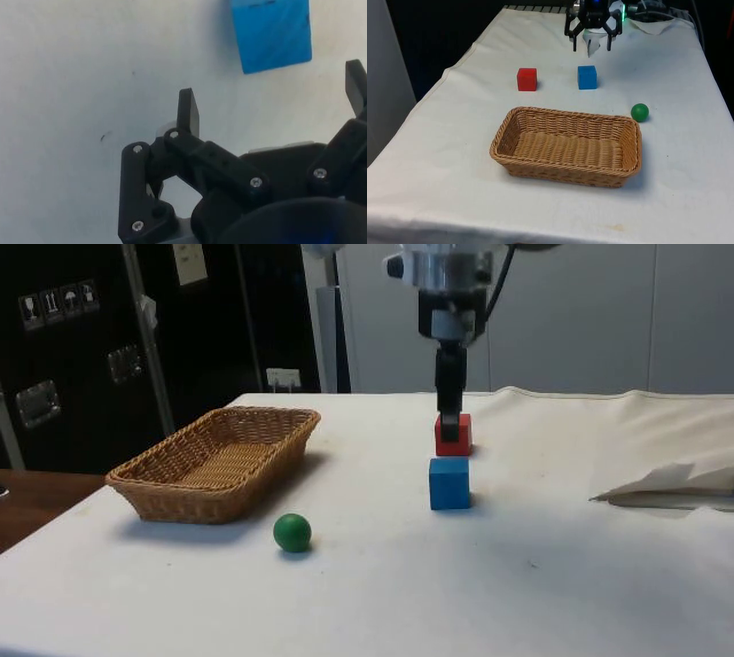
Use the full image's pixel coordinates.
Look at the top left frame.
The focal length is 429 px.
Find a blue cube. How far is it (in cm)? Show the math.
Position in the image: (270, 20)
Opposite edges: (234, 28), (309, 13)
Apparent size = √((309 - 234)² + (28 - 13)²) = 76 px
Real size ≈ 4.9 cm
Distance from the camera = focal length × real size / apparent size = 429 × 4.9 / 76 = 27.7 cm
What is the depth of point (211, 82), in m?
0.362
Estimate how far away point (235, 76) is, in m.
0.360
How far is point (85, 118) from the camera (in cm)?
38.2
